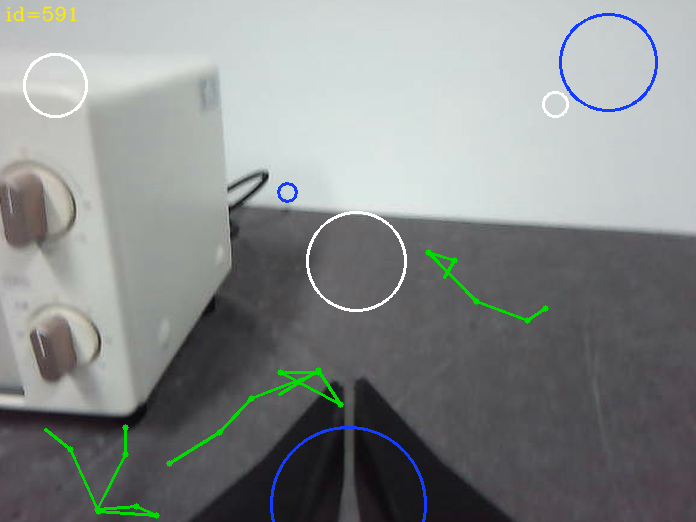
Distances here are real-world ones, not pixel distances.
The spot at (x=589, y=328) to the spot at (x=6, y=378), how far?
About 43.2 cm.

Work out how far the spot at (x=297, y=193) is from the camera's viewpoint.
About 71.6 cm from the camera.

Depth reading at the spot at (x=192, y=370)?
I'd say 38.8 cm.

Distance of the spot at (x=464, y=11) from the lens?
I'd say 61.3 cm.

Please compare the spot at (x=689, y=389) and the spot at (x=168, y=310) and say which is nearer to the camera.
The spot at (x=168, y=310) is the nearer one.

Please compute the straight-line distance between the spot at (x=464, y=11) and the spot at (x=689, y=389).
About 44.9 cm.

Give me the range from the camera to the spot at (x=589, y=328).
That's 46.7 cm.

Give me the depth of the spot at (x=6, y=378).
Maybe 30.0 cm.

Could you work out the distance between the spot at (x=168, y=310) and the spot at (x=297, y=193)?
39.9 cm

